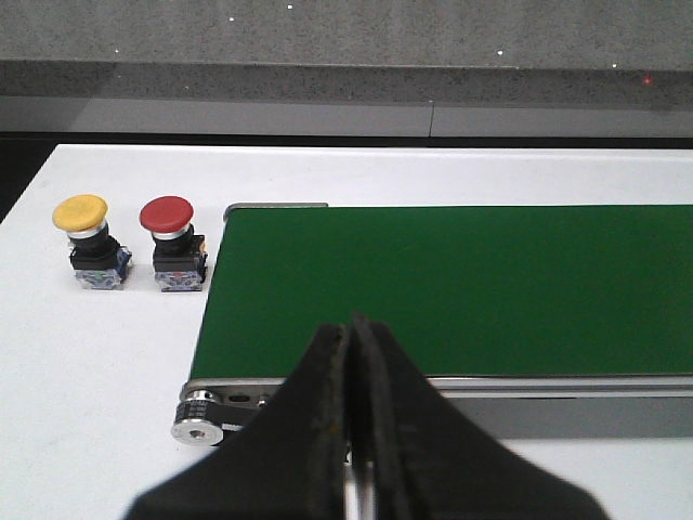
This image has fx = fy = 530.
Ignore everything else; how wide is the red mushroom-head button @ (167, 213) (millimeters)? A rough figure will do.
approx. 38 mm
How far do you reckon the red mushroom-head button @ (167, 213) is from the green conveyor belt @ (547, 289) (millimeters)? A rough figure will do.
approx. 273 mm
